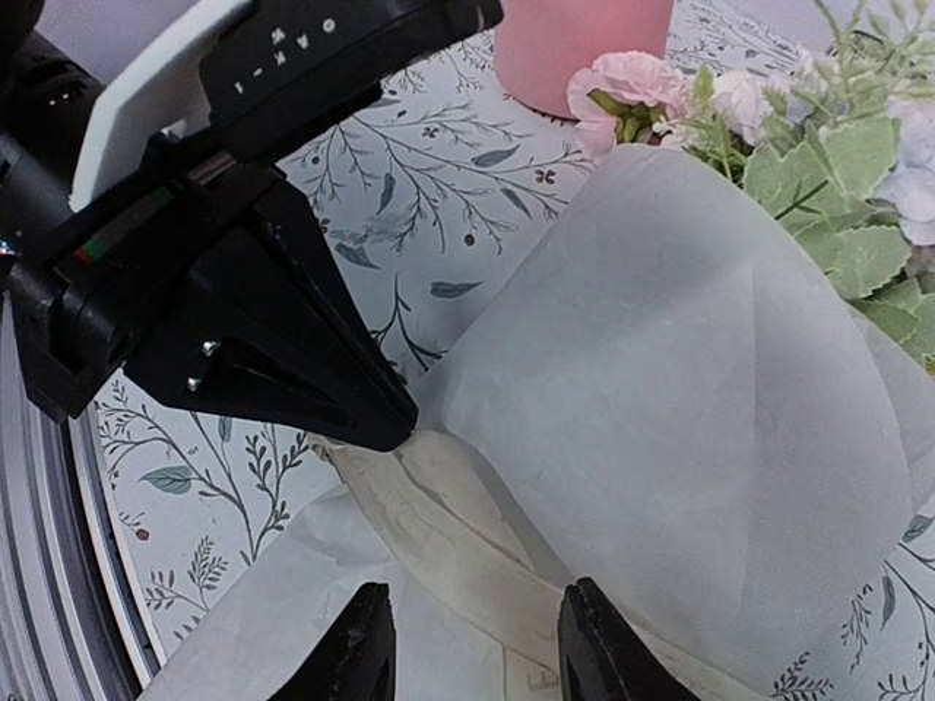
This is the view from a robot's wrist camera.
To grab the pink vase at (547, 37), should the gripper head left or right in the camera's view? Return JSON. -> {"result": "right"}
To bring the pink vase at (547, 37) within the gripper's grasp, should the gripper travel toward the camera image's left side? Return JSON. -> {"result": "no"}
To push the paper at (706, 441) aside, should the gripper travel along the right or left part of the frame? Return JSON. -> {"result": "right"}
